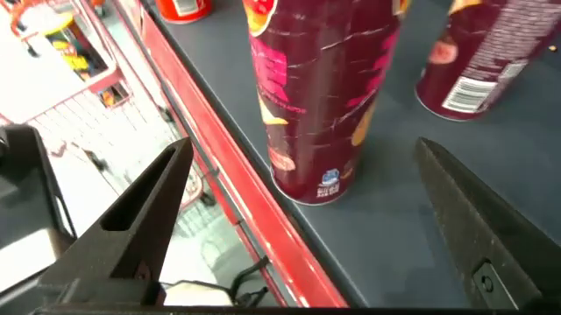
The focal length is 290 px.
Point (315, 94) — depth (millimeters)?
It's 118 millimeters away.
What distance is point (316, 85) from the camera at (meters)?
Somewhere near 0.113 meters.
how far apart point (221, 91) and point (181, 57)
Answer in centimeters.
It comes to 9.3 centimeters.
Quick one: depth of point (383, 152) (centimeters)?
Point (383, 152) sits about 22.9 centimeters away.
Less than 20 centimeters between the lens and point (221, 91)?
No
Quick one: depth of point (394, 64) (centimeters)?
Looks like 28.5 centimeters.
